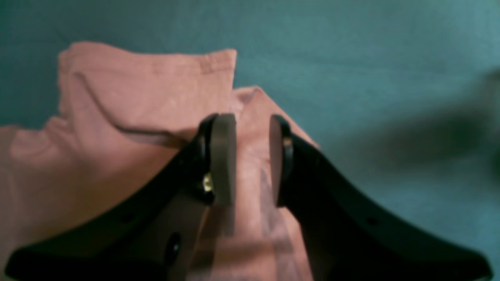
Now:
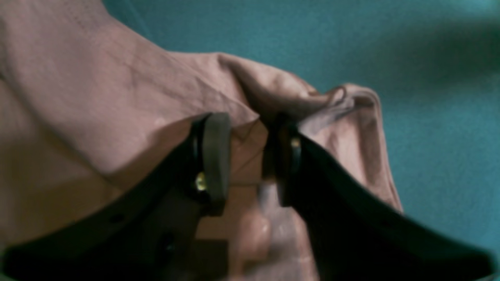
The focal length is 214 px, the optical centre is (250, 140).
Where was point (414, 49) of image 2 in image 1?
[366, 141]
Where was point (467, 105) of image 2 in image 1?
[419, 185]
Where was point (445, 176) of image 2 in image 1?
hidden
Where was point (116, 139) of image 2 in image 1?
hidden
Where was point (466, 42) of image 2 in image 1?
[411, 134]
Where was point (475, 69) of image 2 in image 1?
[423, 155]
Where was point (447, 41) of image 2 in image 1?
[394, 134]
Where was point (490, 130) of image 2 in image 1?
[444, 206]
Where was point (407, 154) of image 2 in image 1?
hidden
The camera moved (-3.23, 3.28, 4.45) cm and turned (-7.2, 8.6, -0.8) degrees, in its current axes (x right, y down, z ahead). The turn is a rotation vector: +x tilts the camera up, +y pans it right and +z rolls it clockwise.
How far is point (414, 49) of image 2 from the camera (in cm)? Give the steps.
In image 1: (366, 141)
Lens distortion: small
Corrected for the turn = (366, 141) rotated by (7.2, -8.6, 0.8) degrees = (328, 116)
Disparity in x = 328 - 414 = -86 px
Pixels from centre = 328 - 250 = 78 px
Depth = (focal length × move right - pixels from centre × move ahead) / disparity = (214 × (-3.23) - 78 × 4.45) / (-86) = (-691.22 - 347.1) / (-86) = -1038.32 / (-86) = 12.1 cm
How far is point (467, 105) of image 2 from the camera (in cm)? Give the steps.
In image 1: (419, 185)
Lens distortion: small
Corrected for the turn = (419, 185) rotated by (7.2, -8.6, 0.8) degrees = (369, 156)
Disparity in x = 369 - 467 = -98 px
Pixels from centre = 369 - 250 = 119 px
Depth = (focal length × move right - pixels from centre × move ahead) / disparity = (214 × (-3.23) - 119 × 4.45) / (-98) = (-691.22 - 529.55) / (-98) = -1220.77 / (-98) = 12.5 cm
